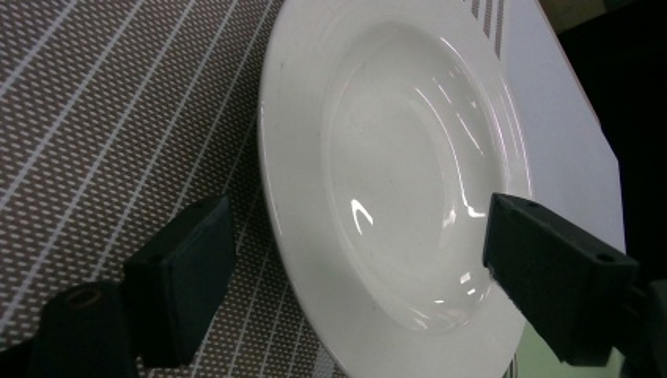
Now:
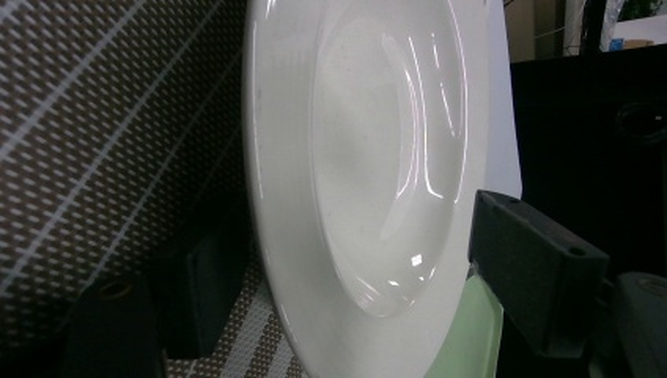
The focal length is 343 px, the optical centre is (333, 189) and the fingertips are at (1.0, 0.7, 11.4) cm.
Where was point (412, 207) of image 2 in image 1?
[455, 231]
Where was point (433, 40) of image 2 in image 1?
[436, 82]
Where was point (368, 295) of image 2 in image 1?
[417, 318]
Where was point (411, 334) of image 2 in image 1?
[467, 348]
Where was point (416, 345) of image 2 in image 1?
[474, 358]
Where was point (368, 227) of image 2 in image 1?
[414, 257]
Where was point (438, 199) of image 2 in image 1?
[480, 218]
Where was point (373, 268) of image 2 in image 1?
[418, 291]
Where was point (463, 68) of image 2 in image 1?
[483, 94]
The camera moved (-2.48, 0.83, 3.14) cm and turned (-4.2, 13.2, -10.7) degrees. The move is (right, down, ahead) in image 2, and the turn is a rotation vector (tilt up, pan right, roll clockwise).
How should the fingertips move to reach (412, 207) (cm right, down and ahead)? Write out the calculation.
Match in image 1: (455, 231)
Lens distortion: small
Without the rotation = (455, 231) rotated by (4.2, -13.2, 10.7) degrees = (364, 218)
Disparity in x = 364 - 412 = -48 px
Pixels from centre = 364 - 333 = 31 px
Depth = (focal length * move right - pixels from centre * move ahead) / disparity = (343 * (-2.48) - 31 * 3.14) / (-48) = (-850.64 - 97.34) / (-48) = -947.98 / (-48) = 19.7 cm
Right of the camera = (x - centre x) * depth / focal length = (412 - 333) * 19.7 / 343 = 4.5 cm
Down from the camera = (y - centre y) * depth / focal length = (207 - 189) * 19.7 / 343 = 1.0 cm
Offset = (right, down, depth) - fingertips = (4.5, 1.0, 19.7) - (1.0, 0.7, 11.4) = (3.5, 0.3, 8.3) cm
If I closed now, would that point be between the fingertips? no
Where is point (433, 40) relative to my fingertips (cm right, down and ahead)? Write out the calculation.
Match in image 1: (436, 82)
Lens distortion: small
Without the rotation = (436, 82) rotated by (4.2, -13.2, 10.7) degrees = (376, 73)
Disparity in x = 376 - 433 = -57 px
Pixels from centre = 376 - 333 = 43 px
Depth = (focal length * move right - pixels from centre * move ahead) / disparity = (343 * (-2.48) - 43 * 3.14) / (-57) = (-850.64 - 135.02) / (-57) = -985.66 / (-57) = 17.3 cm
Right of the camera = (x - centre x) * depth / focal length = (433 - 333) * 17.3 / 343 = 5.0 cm
Down from the camera = (y - centre y) * depth / focal length = (40 - 189) * 17.3 / 343 = -7.5 cm
Offset = (right, down, depth) - fingertips = (5.0, -7.5, 17.3) - (1.0, 0.7, 11.4) = (4.0, -8.2, 5.9) cm
If I closed now, would that point be between the fingertips? no
